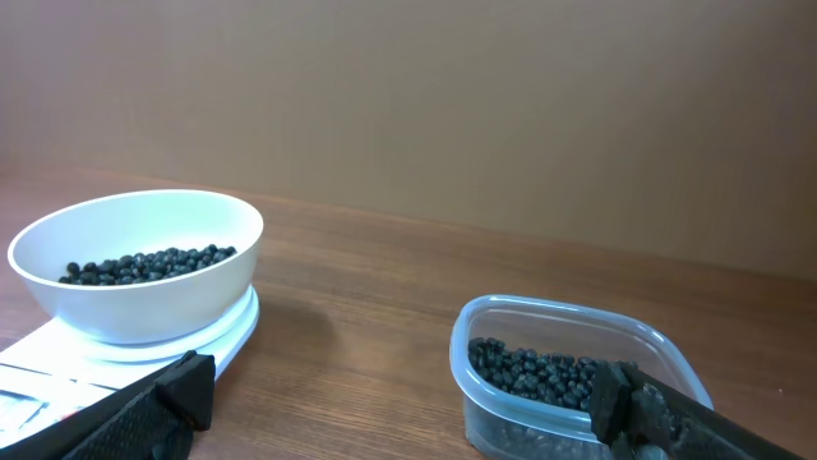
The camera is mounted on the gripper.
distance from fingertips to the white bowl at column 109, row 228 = 374 mm
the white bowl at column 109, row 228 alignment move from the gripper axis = left: 262 mm, down: 78 mm
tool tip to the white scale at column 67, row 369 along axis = 148 mm
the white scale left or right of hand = left
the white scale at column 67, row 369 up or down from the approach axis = down
